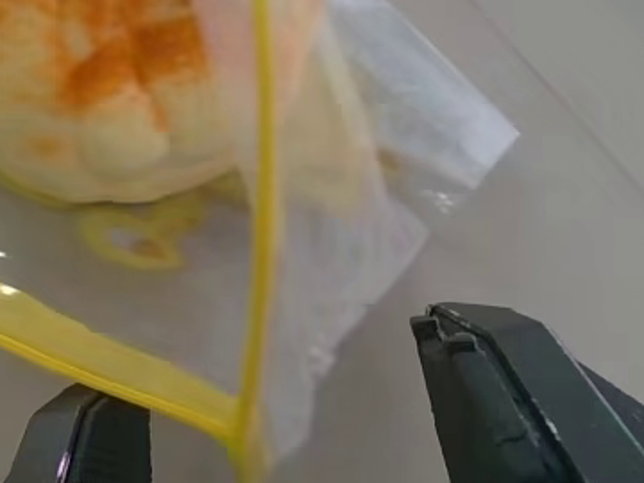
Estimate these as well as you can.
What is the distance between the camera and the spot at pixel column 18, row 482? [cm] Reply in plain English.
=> The spot at pixel column 18, row 482 has a depth from the camera of 6.6 cm.
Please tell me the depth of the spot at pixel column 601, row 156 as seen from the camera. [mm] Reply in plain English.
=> Measured from the camera, the spot at pixel column 601, row 156 is 205 mm away.
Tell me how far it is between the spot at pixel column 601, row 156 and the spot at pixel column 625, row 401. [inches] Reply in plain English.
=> Between the spot at pixel column 601, row 156 and the spot at pixel column 625, row 401, the distance is 5.8 in.
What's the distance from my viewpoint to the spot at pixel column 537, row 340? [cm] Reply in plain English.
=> From where the picture was taken, the spot at pixel column 537, row 340 is about 7.7 cm away.
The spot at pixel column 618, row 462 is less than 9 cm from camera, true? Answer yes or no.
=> Yes.
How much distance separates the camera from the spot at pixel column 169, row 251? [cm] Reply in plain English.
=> In camera coordinates, the spot at pixel column 169, row 251 has a depth of 13.3 cm.
